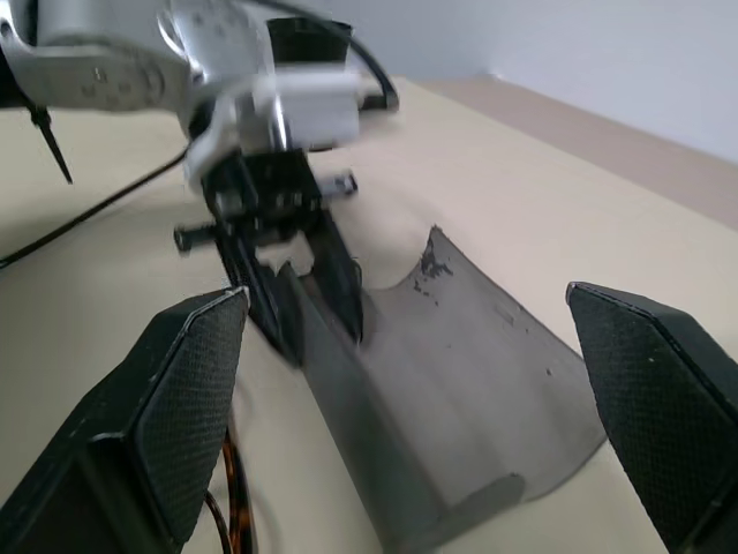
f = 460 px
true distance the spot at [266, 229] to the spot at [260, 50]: 0.088 meters
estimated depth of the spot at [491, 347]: 0.260 meters
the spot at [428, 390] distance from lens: 0.232 meters
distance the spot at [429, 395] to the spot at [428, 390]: 0.003 meters
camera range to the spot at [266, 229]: 0.230 meters
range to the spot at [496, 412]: 0.224 meters
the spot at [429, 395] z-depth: 0.230 meters
